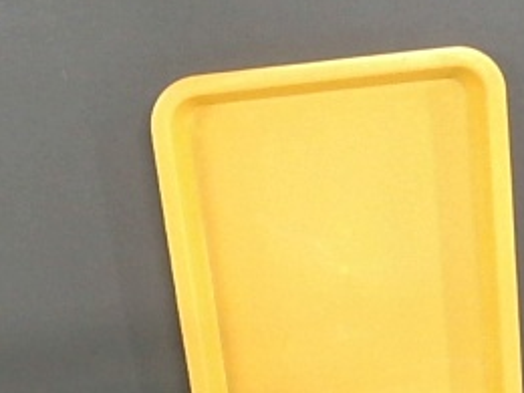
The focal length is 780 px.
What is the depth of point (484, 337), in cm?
65.0
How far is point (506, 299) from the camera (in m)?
0.625
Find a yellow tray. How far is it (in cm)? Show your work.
Position in the image: (339, 192)
Edges: (175, 285), (512, 248)
Apparent size = √((512 − 175)² + (285 − 248)²) = 339 px
Physical size ≈ 26.7 cm
Depth = focal length × physical size ÷ apparent size = 780 × 26.7 ÷ 339 = 61.4 cm
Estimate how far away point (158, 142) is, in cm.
58.5
